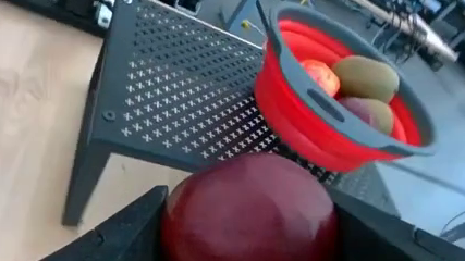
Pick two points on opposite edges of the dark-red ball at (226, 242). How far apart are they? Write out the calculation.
Actual span ≈ 4.1 cm
Edge pixels: (161, 242), (338, 242)
Apparent span = 338 - 161 = 177 px
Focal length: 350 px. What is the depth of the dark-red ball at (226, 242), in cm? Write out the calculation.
Depth = focal length × actual span / apparent span = 350 × 4.1 / 177 = 8.1 cm
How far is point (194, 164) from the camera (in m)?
0.266
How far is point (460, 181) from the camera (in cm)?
317.6
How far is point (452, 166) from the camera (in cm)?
332.2
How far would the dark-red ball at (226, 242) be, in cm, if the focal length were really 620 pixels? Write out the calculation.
Depth = focal length × actual span / apparent span = 620 × 4.1 / 177 = 14.4 cm
